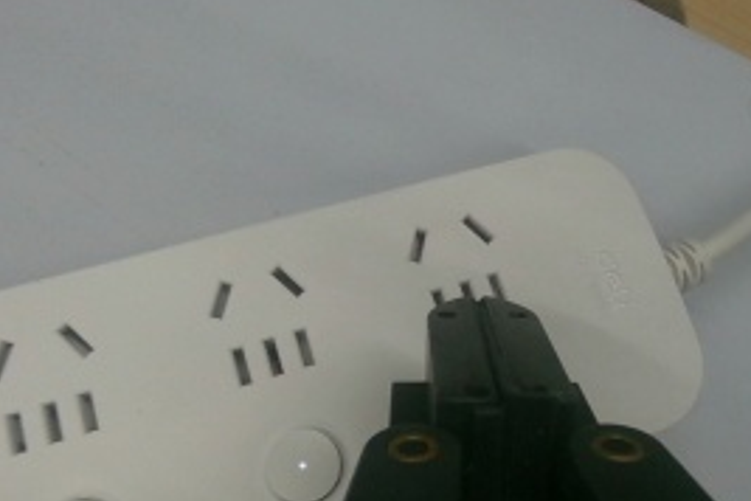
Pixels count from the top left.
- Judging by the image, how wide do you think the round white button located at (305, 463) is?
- 15 mm
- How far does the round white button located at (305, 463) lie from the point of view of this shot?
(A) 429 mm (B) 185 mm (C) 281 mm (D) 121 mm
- (D)
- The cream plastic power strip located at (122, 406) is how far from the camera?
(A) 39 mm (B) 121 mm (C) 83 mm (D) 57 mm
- (B)
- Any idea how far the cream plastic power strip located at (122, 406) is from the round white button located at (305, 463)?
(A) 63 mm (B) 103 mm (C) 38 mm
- (C)
